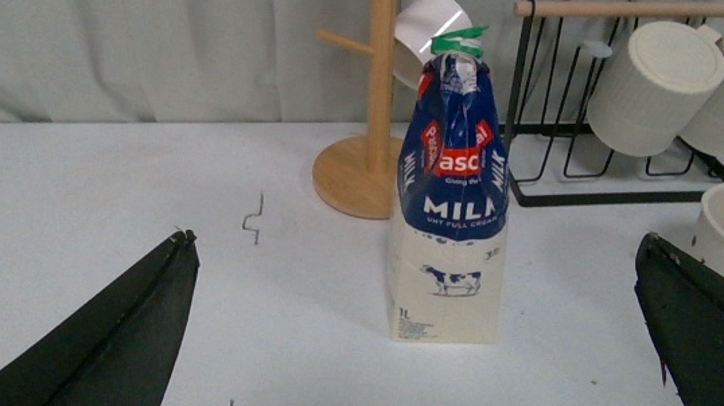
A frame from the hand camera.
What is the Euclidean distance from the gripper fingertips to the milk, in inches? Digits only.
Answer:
8.0
